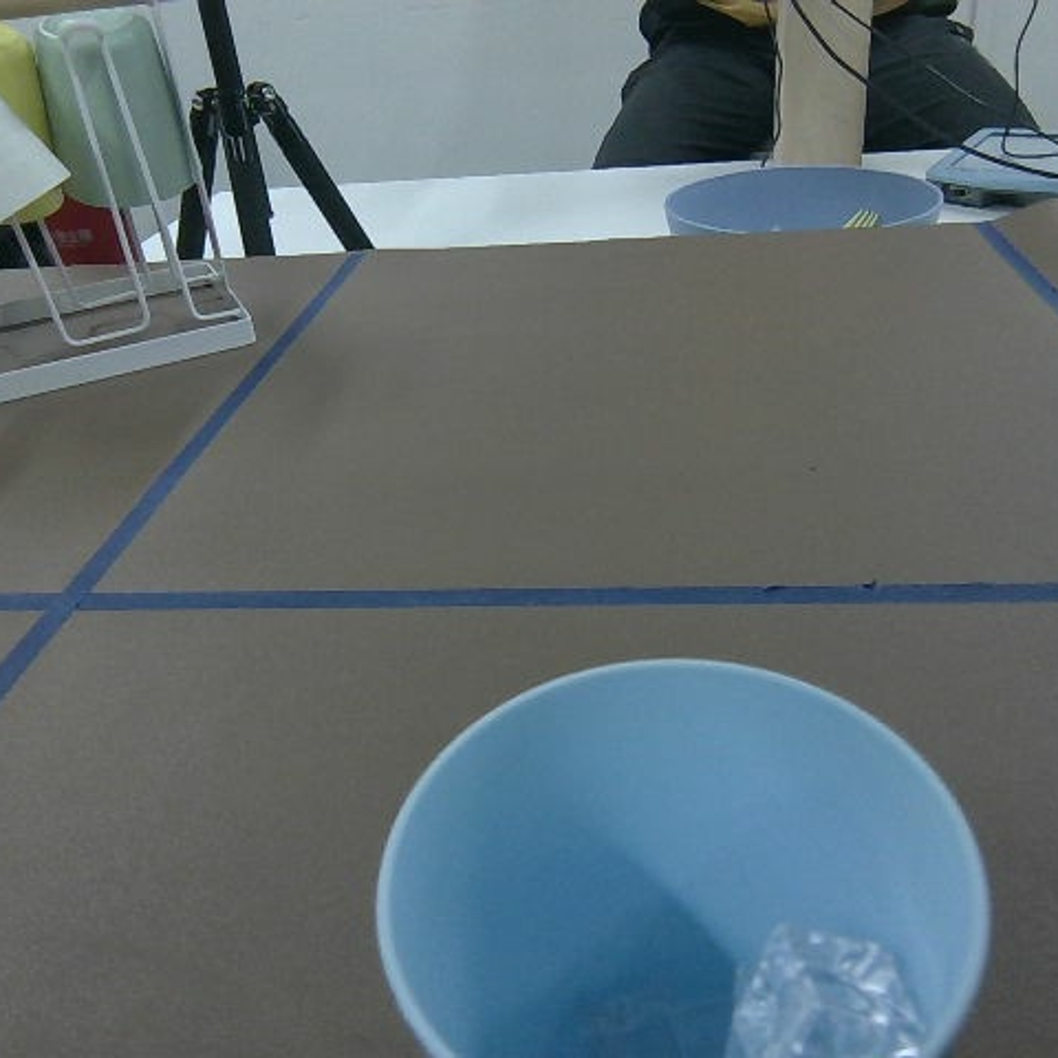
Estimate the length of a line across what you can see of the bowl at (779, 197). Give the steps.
Physical size: about 19.8 cm
Edges: (666, 203), (939, 192)
Size in pixels = sqrt((939 - 666)^2 + (203 - 192)^2) = 273 px
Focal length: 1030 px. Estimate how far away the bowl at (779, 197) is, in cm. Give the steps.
Depth = focal length * physical size / size in pixels = 1030 * 19.8 / 273 = 74.7 cm
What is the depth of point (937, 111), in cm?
136.4
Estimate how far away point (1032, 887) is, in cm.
22.6
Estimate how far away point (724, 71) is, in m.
1.426
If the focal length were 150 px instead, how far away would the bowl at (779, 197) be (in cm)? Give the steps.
Depth = focal length * physical size / size in pixels = 150 * 19.8 / 273 = 10.9 cm
